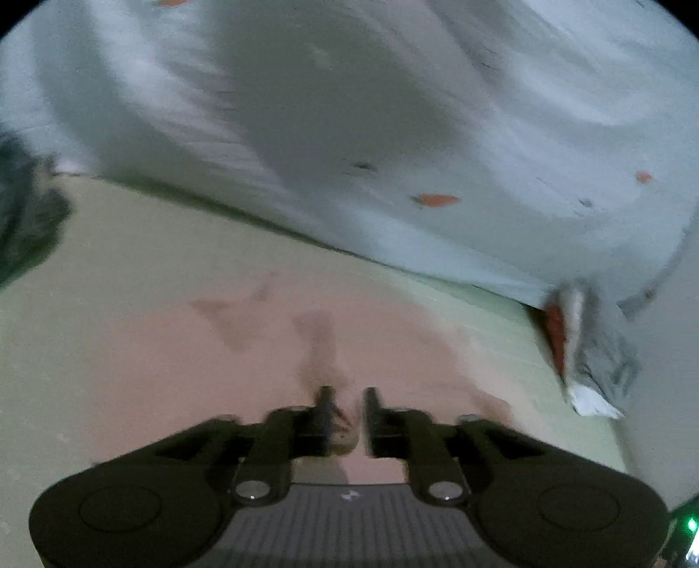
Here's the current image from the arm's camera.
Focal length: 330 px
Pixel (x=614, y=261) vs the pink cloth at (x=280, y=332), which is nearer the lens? The pink cloth at (x=280, y=332) is nearer.
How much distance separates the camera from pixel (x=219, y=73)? The depth is 30.0 centimetres.
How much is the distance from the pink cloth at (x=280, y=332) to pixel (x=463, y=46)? Estimated: 41.3 centimetres.
